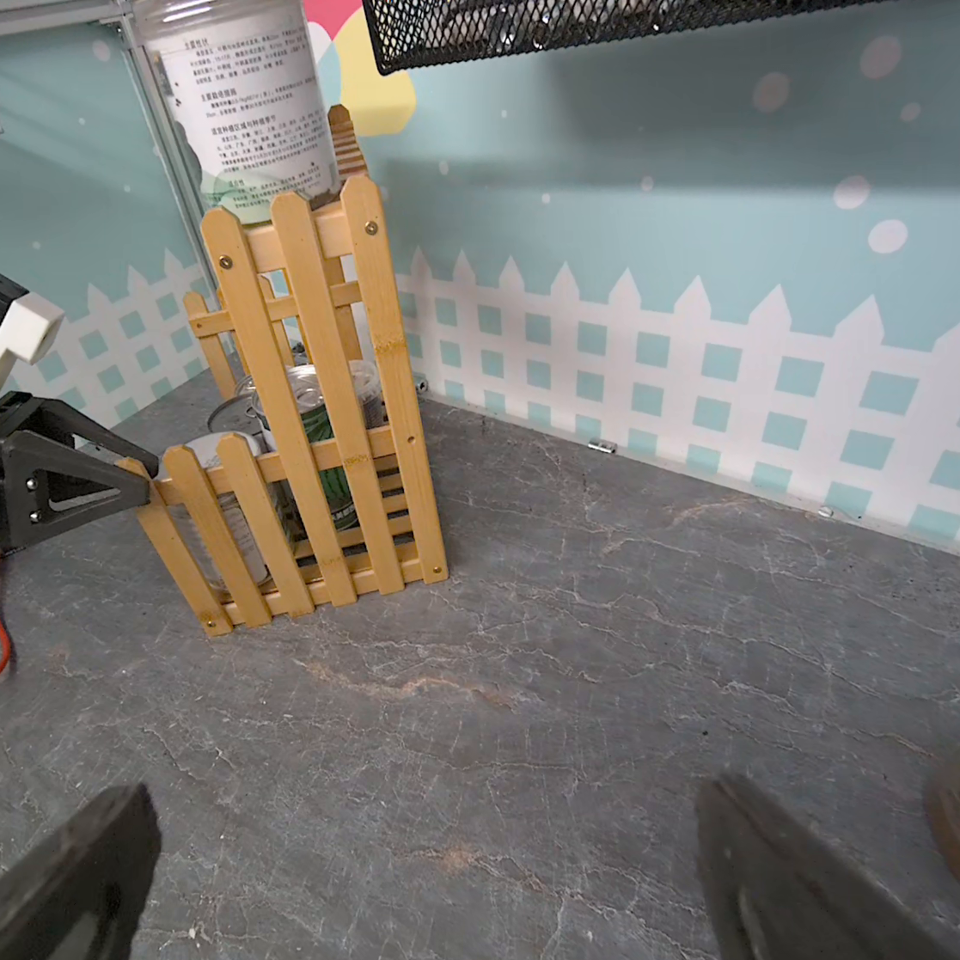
Seen from the wrist camera, the white-lidded jar located at (232, 55) is offset from the fingertips by 4in left.
Pointing the TCP at the white-lidded jar located at (232, 55) means moving it in the image up.
The white-lidded jar located at (232, 55) is at a depth of 11in.
